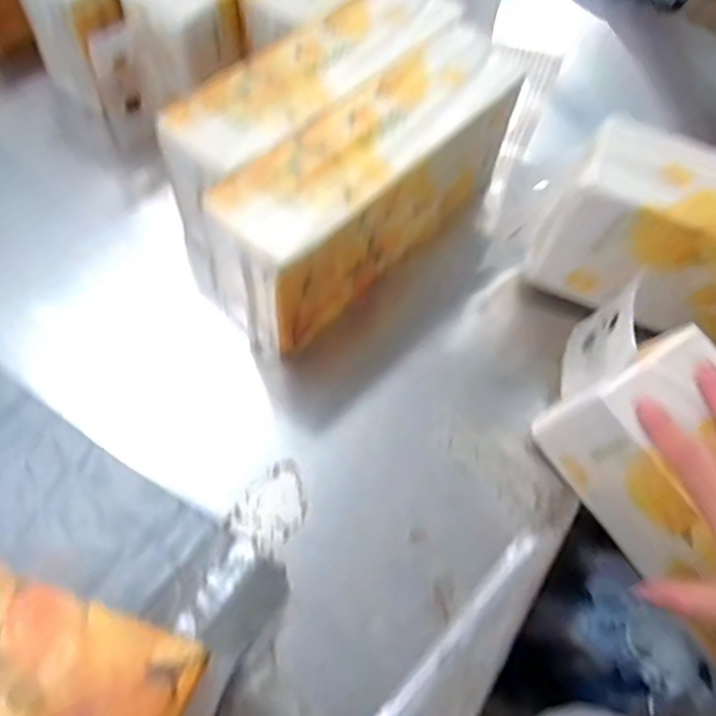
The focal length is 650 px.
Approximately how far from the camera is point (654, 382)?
409mm

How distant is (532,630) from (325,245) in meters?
0.39

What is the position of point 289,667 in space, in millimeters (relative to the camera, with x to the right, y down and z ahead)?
(-47, 213, 449)

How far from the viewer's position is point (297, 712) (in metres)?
0.44

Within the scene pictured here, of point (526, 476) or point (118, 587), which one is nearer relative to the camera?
point (118, 587)

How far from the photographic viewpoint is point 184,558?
465 millimetres

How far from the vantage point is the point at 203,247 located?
55.9 cm

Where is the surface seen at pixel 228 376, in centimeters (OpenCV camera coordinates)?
(-11.5, 1.6, 57.7)

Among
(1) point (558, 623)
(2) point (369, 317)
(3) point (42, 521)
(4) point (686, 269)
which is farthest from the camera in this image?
(2) point (369, 317)

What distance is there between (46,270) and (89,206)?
0.09m

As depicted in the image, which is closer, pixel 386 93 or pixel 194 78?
pixel 386 93

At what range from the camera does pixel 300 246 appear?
1.501ft

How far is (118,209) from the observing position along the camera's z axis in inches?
25.99

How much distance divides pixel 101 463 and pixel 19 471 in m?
0.06

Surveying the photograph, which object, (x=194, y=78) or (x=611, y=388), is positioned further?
(x=194, y=78)

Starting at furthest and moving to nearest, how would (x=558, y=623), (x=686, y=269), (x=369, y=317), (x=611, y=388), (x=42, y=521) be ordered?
(x=369, y=317), (x=558, y=623), (x=686, y=269), (x=42, y=521), (x=611, y=388)

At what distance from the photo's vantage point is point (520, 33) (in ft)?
4.19

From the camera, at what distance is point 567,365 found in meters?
0.55

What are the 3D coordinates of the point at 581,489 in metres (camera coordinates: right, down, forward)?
(0.172, 0.101, 0.502)

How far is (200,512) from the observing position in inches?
19.03

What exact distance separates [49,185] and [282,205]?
0.32 meters

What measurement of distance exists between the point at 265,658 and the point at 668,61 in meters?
0.85

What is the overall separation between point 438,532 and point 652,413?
0.592ft
